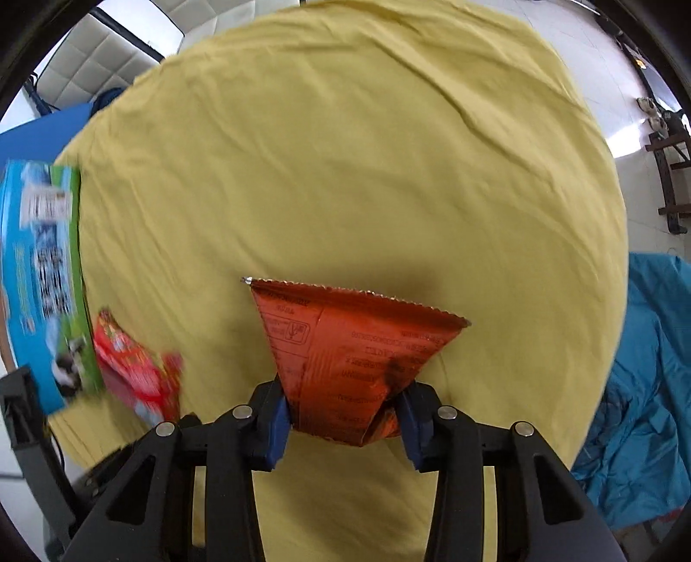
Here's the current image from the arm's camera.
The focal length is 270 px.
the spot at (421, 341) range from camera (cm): 7.8
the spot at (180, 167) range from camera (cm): 13.5
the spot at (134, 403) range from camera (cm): 15.9
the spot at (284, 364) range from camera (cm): 8.4
